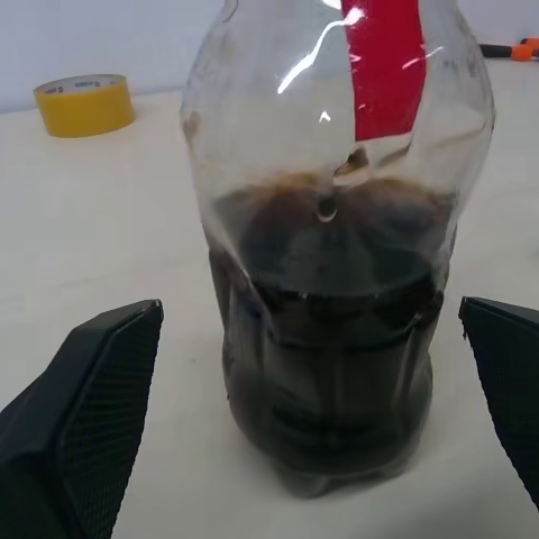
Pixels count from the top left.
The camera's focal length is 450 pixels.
If I want a cropped picture showing the tape roll without the drink, should I cut from the right or left side?
right
Scanning the picture left to right like English text, which would you reach first, the tape roll or the drink?
the tape roll
Comparing closeness to the camera, which of these claims is accurate: the tape roll is nearer or the drink is nearer?
the drink is nearer
